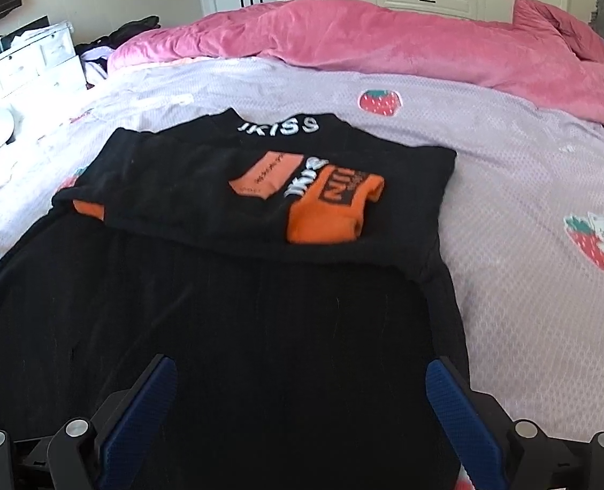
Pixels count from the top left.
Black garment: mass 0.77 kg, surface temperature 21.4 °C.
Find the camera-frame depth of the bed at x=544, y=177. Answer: 278 millimetres.
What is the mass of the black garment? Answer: The black garment has a mass of 0.77 kg.
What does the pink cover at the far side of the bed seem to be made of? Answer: It seems to be made of soft, plush fabric.
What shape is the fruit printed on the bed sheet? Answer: Strawberry-shaped
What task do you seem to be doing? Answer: I seem to be folding a black garment on a bed.
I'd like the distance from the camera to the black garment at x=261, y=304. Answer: 189 millimetres.
